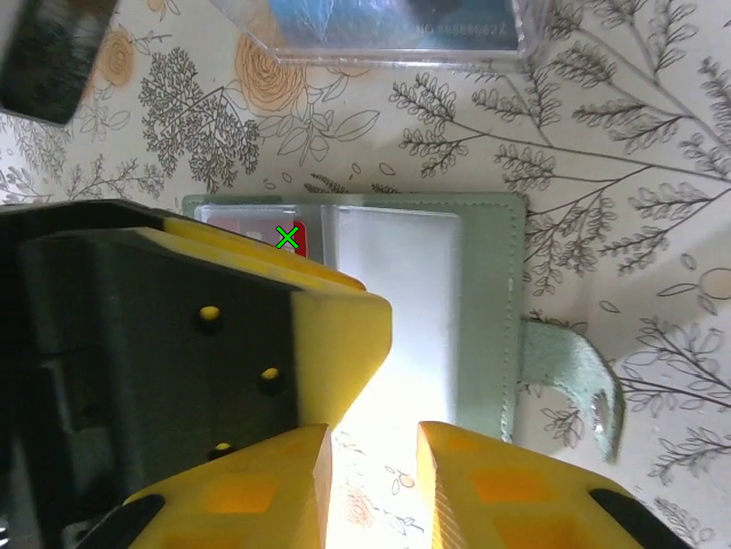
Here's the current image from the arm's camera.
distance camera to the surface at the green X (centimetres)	17.8
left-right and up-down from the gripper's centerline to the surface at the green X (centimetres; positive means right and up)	(-3.3, +1.0)
